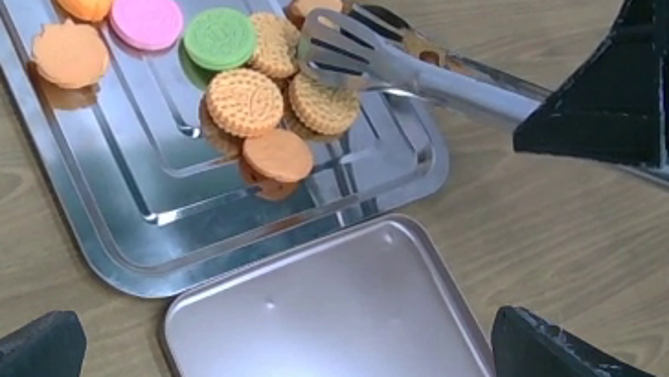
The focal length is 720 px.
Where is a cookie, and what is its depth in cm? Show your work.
Pixel: (245, 102)
Edge pixels: (208, 111), (280, 94)
Size in the image = sqrt((280 - 208)**2 + (111 - 94)**2) = 74 px
Actual size ~ 4.6 cm
Depth = focal length * actual size / size in the image = 720 * 4.6 / 74 = 44.8 cm
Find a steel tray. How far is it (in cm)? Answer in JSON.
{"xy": [140, 173], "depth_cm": 39.5}
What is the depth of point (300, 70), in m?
0.455
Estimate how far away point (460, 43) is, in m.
0.548
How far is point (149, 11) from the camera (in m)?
0.431
